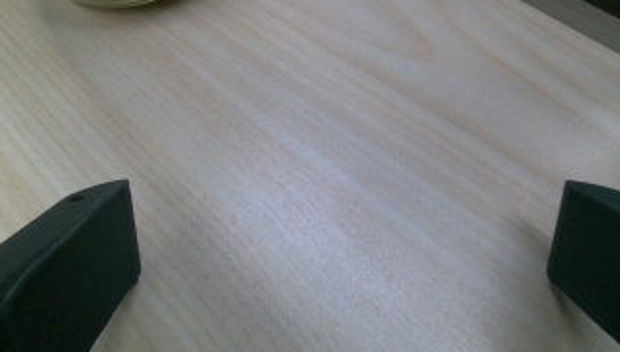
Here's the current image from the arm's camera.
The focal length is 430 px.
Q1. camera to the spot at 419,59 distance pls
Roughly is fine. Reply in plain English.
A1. Close to 16 centimetres.

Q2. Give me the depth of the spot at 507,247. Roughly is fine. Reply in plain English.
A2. 13 centimetres.

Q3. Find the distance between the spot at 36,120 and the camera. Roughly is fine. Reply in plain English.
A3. It's about 14 centimetres away.

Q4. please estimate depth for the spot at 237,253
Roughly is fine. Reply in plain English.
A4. It's roughly 12 centimetres from the lens.

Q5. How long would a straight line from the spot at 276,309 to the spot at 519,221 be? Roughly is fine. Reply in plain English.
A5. Roughly 8 centimetres.

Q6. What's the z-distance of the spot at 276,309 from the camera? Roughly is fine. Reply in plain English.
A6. 12 centimetres from the camera.

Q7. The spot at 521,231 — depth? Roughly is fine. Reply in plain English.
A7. Roughly 13 centimetres.

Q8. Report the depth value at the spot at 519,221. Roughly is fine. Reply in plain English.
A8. 13 centimetres, roughly.

